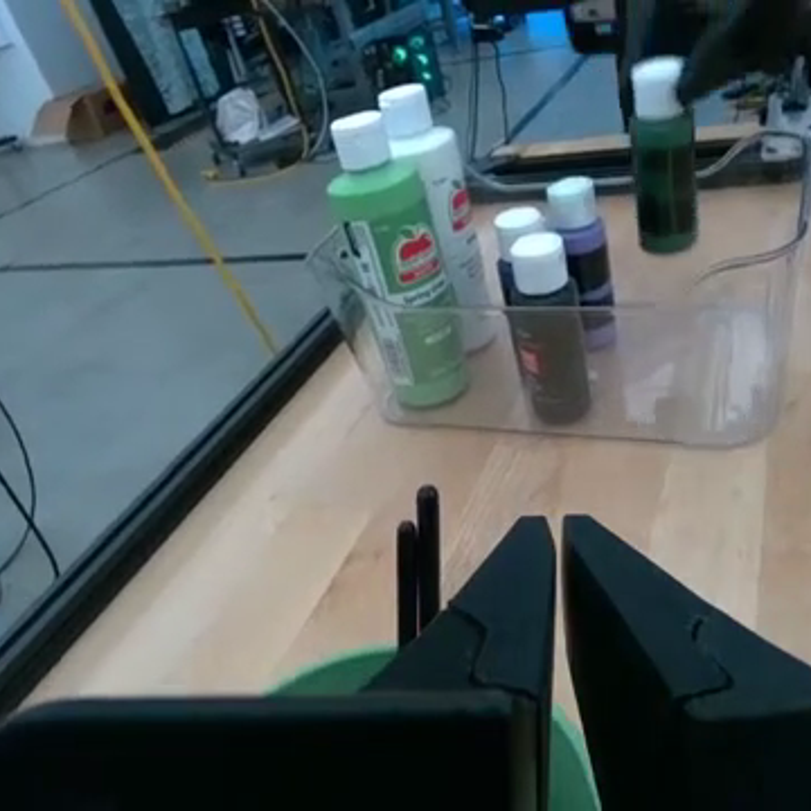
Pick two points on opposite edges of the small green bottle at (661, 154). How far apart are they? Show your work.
Real size ≈ 3.0 cm
Edge pixels: (634, 156), (692, 153)
Apparent size = sqrt((692 - 634)^2 + (156 - 153)^2) = 58 px
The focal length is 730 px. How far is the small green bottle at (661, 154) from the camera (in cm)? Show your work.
Distance = focal length * real size / apparent size = 730 * 3.0 / 58 = 37.8 cm
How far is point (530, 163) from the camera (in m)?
0.72
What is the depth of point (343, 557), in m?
0.35
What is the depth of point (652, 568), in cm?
8.5
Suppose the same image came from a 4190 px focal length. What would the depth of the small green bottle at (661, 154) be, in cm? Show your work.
Distance = focal length * real size / apparent size = 4190 * 3.0 / 58 = 216.7 cm
